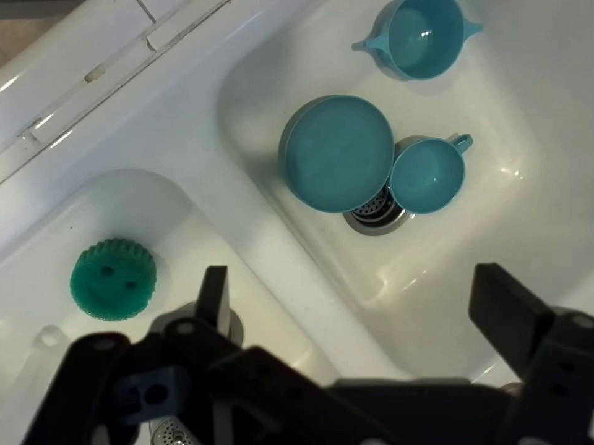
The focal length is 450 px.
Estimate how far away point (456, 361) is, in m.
0.53
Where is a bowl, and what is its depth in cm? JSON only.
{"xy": [339, 154], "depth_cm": 57.4}
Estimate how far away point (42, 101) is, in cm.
34.0
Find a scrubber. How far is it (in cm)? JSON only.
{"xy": [113, 281], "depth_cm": 54.8}
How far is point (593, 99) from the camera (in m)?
0.51
